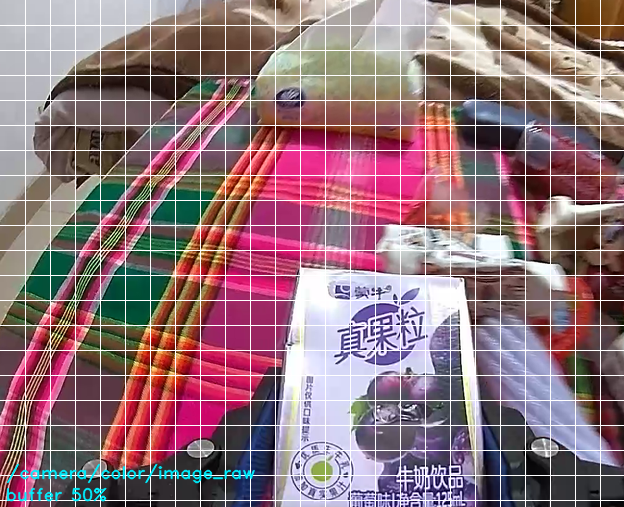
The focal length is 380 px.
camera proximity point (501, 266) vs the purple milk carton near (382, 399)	The purple milk carton near (382, 399)
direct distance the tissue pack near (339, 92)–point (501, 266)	19.7 centimeters
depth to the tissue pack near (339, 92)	27.7 centimeters
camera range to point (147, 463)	13.1 centimeters
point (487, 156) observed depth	29.1 centimeters
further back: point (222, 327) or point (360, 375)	Point (222, 327)
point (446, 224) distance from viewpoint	21.4 centimeters
